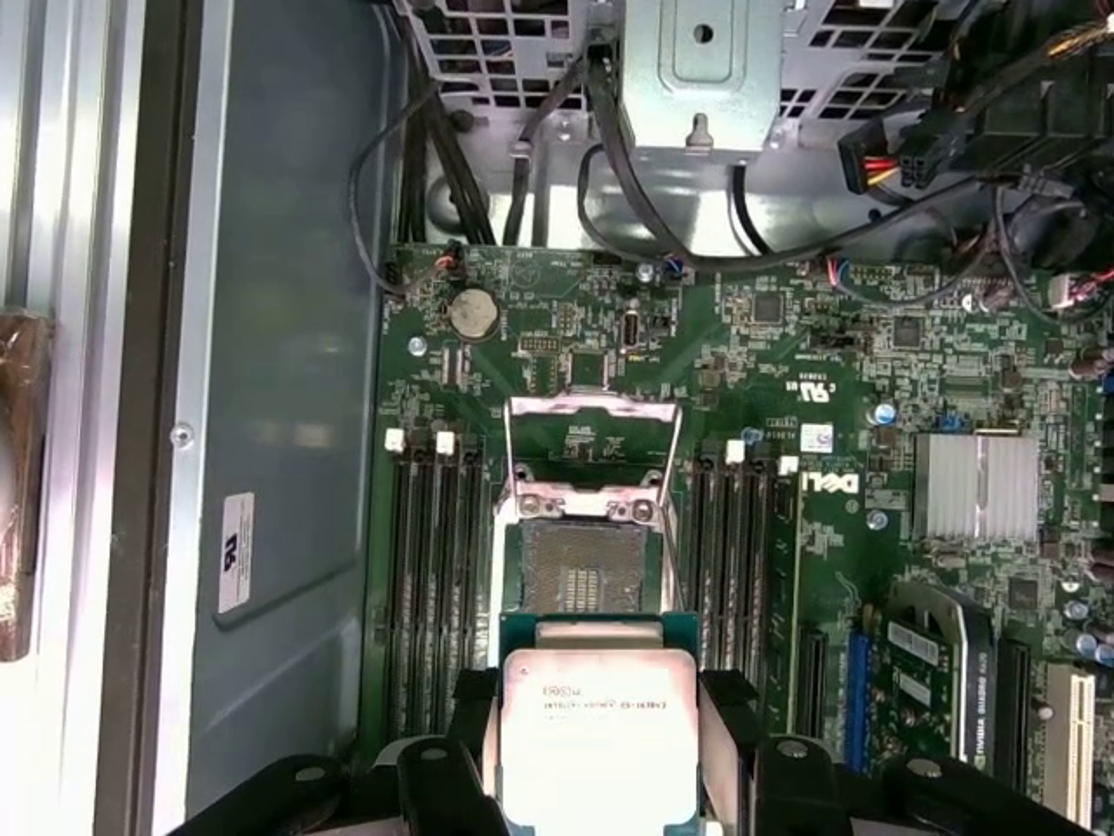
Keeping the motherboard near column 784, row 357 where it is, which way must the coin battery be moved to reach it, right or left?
right
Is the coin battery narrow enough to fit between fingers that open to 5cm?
yes
